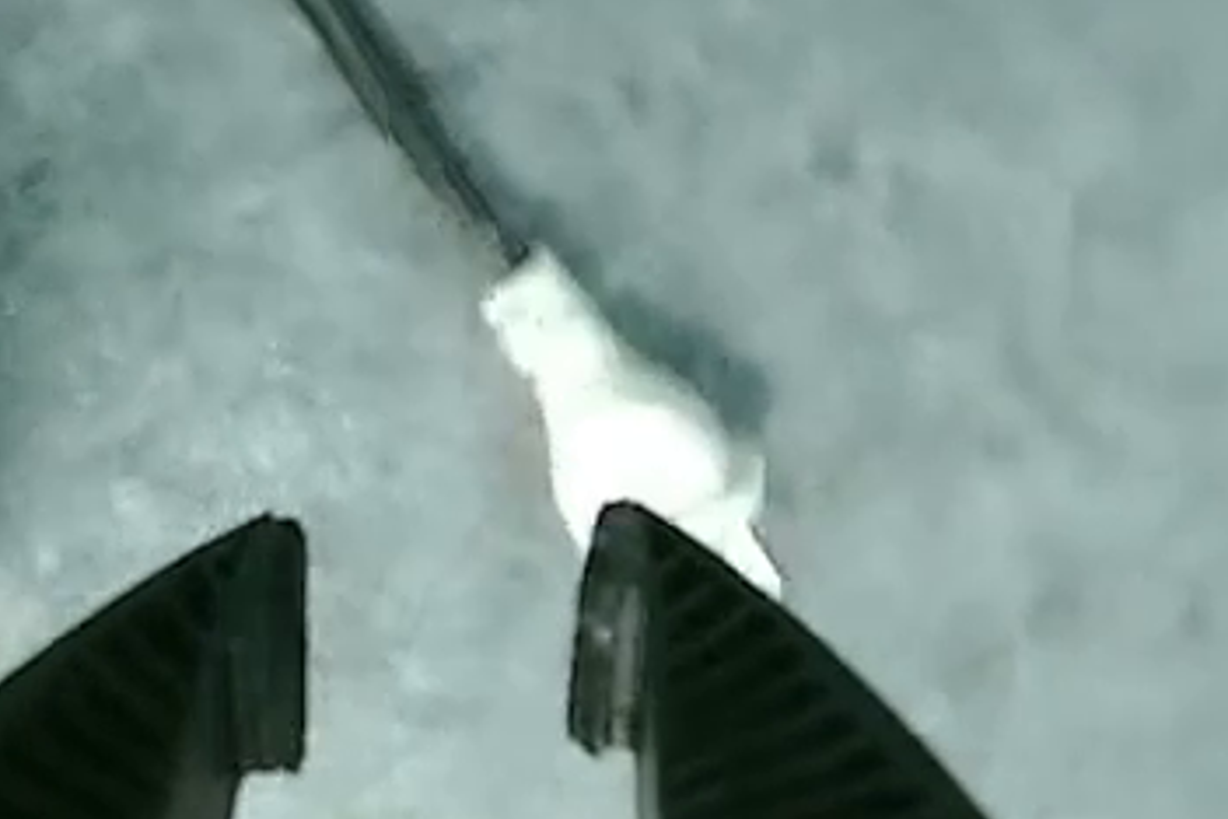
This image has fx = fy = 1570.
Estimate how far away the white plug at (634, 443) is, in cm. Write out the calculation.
Physical size: about 2.3 cm
Opposite edges: (564, 520), (688, 386)
Apparent size = sqrt((688 - 564)^2 + (520 - 386)^2) = 183 px
Distance from the camera = focal length * physical size / apparent size = 1570 * 2.3 / 183 = 19.7 cm
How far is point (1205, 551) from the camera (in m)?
0.20
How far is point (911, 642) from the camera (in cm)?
20.5
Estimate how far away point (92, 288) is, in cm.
18.9
